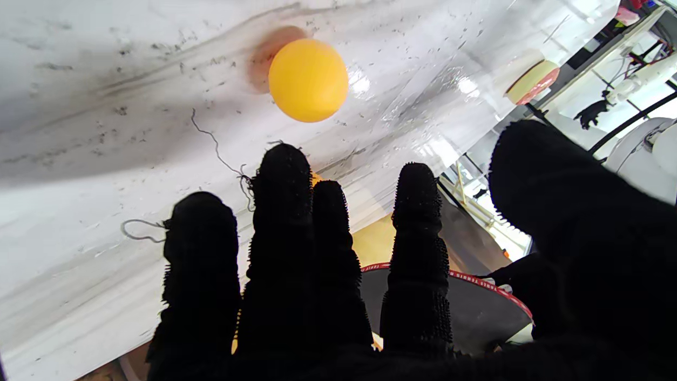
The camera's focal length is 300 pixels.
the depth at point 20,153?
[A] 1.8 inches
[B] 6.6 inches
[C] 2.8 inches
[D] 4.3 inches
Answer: D
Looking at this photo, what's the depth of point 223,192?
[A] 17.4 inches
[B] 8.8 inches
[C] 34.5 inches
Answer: B
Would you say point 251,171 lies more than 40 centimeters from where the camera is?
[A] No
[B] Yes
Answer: A
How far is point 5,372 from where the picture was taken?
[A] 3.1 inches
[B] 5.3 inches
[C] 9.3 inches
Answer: C
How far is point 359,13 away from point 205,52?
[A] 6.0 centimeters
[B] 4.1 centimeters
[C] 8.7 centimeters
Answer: C
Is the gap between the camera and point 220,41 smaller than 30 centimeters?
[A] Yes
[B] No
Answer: A
